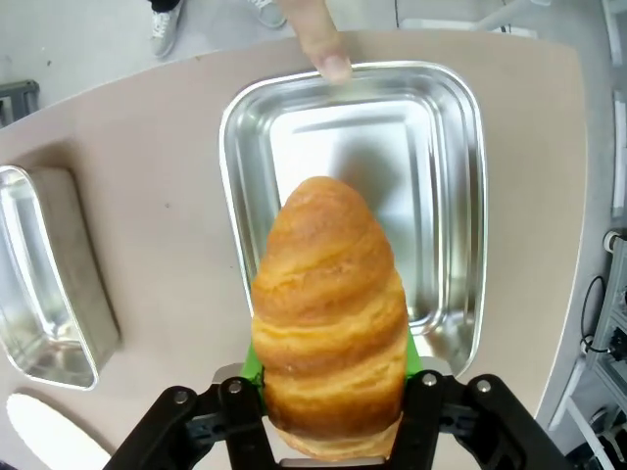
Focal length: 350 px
How far from the camera would you say the surface at <45, 388> is?
(A) 68 centimetres
(B) 32 centimetres
(B)
For this image, determine the depth of the surface at <265, 396>.
(A) 11 centimetres
(B) 23 centimetres
(C) 48 centimetres
(A)
Tell me the distance between the camera and the surface at <162, 108>.
(A) 5 centimetres
(B) 10 centimetres
(C) 21 centimetres
(D) 42 centimetres
(C)
Let me know the depth of the surface at <515, 269>.
(A) 23 centimetres
(B) 15 centimetres
(A)
